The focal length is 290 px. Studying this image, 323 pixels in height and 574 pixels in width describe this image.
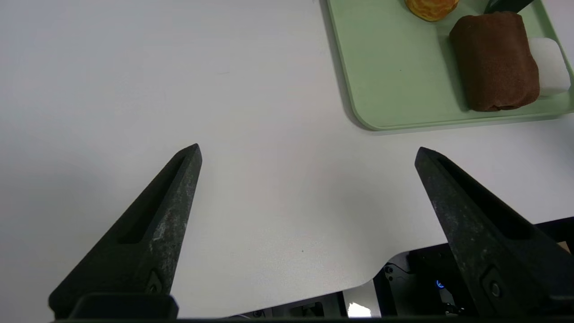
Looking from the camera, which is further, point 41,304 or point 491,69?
point 491,69

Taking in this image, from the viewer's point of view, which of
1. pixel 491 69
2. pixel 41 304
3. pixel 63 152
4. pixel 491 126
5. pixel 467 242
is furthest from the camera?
pixel 491 126

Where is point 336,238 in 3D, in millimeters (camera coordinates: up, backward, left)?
(-81, -312, -54)

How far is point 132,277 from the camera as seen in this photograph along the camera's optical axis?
0.217ft

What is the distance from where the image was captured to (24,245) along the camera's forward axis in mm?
255

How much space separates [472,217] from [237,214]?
24.0 cm

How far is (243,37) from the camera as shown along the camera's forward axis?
1.172ft

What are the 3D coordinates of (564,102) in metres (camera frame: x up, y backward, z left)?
(0.092, -0.435, -0.423)

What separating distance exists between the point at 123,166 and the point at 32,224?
90 millimetres

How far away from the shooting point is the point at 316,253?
304mm

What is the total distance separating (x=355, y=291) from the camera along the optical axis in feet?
1.07

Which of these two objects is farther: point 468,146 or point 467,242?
point 468,146

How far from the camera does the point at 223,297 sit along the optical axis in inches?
10.82

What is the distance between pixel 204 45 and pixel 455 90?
341 mm

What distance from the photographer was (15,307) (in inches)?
9.53

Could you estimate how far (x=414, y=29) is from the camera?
414mm

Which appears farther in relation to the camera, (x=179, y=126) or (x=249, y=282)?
(x=179, y=126)

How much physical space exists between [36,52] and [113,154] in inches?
5.51

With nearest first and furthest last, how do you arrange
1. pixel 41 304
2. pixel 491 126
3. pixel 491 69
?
1. pixel 41 304
2. pixel 491 69
3. pixel 491 126

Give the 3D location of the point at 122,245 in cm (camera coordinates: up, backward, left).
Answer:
(-2.1, -7.3, 4.2)

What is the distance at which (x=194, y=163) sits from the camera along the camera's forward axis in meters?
0.11

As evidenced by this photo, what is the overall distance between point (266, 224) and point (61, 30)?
1.012 feet

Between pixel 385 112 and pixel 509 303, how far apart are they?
1.038 feet
